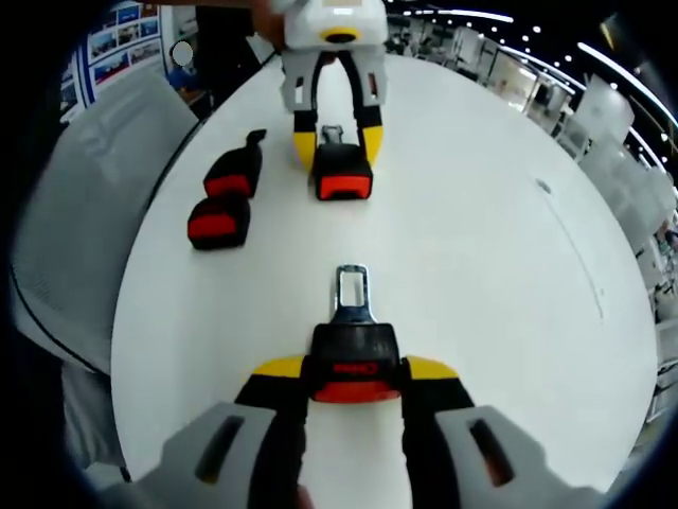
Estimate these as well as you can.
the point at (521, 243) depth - 19 cm
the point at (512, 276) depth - 17 cm
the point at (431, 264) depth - 17 cm
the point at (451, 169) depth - 25 cm
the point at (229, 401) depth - 11 cm
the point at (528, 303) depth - 16 cm
